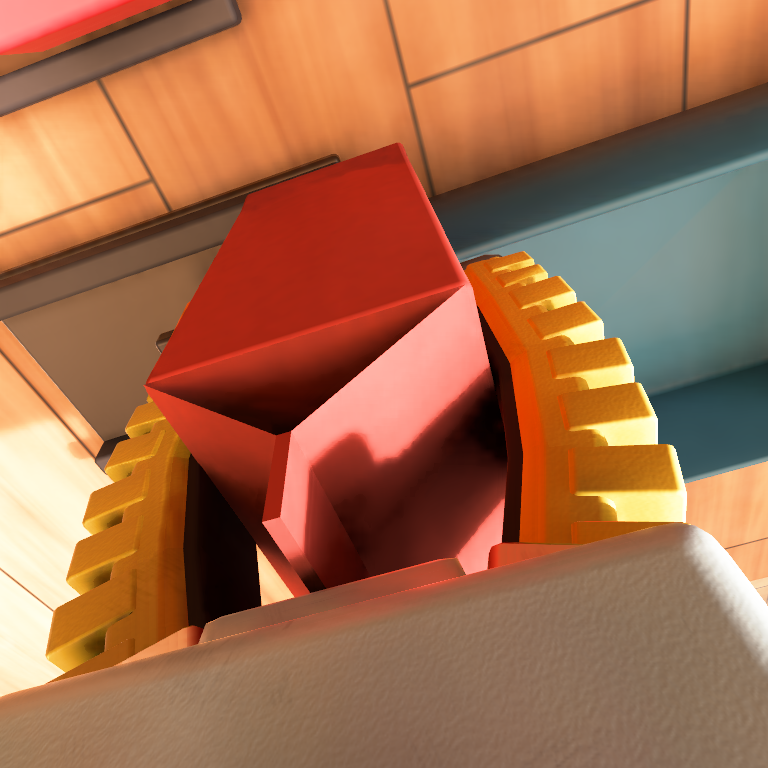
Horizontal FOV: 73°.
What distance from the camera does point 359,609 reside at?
5.1 centimetres

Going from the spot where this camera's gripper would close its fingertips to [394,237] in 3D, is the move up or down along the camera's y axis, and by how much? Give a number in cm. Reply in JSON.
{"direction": "up", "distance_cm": 2.2}

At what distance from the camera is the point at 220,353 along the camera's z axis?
0.292ft

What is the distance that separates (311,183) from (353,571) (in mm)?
135

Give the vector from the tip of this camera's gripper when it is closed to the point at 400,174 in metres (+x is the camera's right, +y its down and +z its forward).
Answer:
(0.012, -0.051, 0.006)

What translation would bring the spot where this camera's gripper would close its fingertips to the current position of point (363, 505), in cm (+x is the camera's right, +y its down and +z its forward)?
(0.5, 2.6, -6.2)

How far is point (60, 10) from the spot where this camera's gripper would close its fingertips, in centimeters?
14.2

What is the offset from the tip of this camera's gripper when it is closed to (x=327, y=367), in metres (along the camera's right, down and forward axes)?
(-0.002, 0.005, -0.055)

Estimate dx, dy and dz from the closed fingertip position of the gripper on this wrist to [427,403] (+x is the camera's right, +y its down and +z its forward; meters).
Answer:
(0.015, 0.011, -0.058)

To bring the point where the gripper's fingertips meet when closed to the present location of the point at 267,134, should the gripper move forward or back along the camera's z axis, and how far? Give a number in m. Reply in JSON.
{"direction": "forward", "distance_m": 0.107}

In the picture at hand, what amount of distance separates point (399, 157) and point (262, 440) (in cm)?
12.5

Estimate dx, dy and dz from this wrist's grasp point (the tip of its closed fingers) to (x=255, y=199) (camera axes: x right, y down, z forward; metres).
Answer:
(-0.036, -0.055, 0.037)

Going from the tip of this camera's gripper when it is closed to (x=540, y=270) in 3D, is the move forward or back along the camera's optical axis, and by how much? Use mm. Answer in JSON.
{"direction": "back", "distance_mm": 25}

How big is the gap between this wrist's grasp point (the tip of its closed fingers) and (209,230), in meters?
0.141

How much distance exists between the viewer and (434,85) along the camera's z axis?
24.2 cm

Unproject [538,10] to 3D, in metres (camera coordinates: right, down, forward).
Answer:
(0.068, -0.165, 0.229)

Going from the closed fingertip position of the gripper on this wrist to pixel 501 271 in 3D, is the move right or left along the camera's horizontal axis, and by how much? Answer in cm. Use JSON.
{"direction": "right", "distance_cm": 3.5}

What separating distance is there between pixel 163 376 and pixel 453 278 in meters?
0.052

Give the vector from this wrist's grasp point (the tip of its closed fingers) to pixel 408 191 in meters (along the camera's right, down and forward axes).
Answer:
(0.014, -0.041, -0.009)

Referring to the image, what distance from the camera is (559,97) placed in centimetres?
24.9
